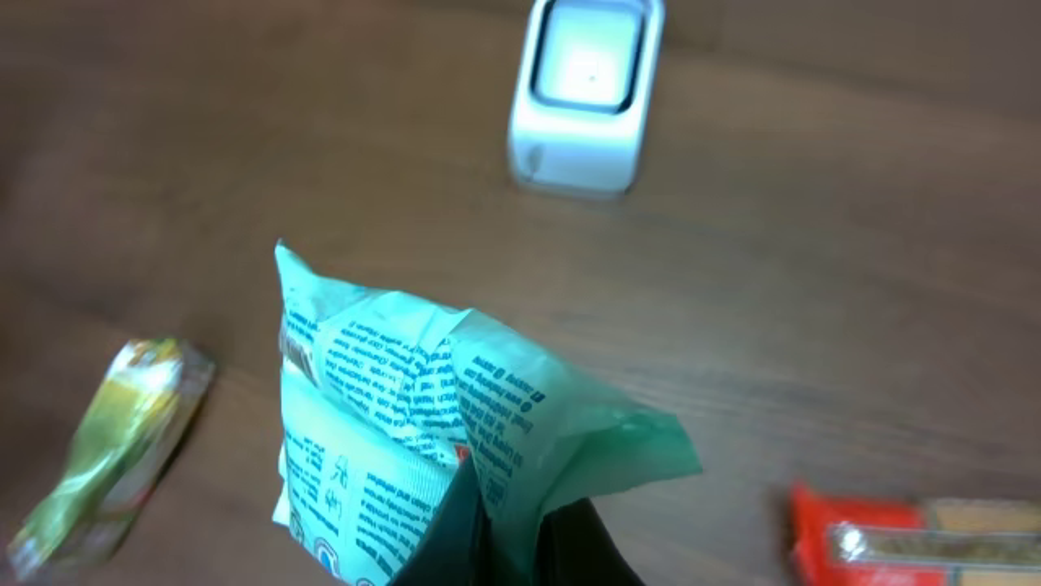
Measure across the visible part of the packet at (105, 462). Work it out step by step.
True size: about 5.5 cm
Edge pixels: (72, 444), (151, 488)
Size in the image = sqrt((151 - 72)^2 + (488 - 444)^2) = 90 px
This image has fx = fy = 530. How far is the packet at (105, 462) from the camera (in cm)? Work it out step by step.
Depth = focal length * true size / size in the image = 530 * 5.5 / 90 = 32.4 cm
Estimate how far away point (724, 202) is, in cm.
39.3
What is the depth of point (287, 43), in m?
0.501
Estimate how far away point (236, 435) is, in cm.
36.4
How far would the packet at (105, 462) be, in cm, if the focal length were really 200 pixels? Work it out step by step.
Depth = focal length * true size / size in the image = 200 * 5.5 / 90 = 12.2 cm
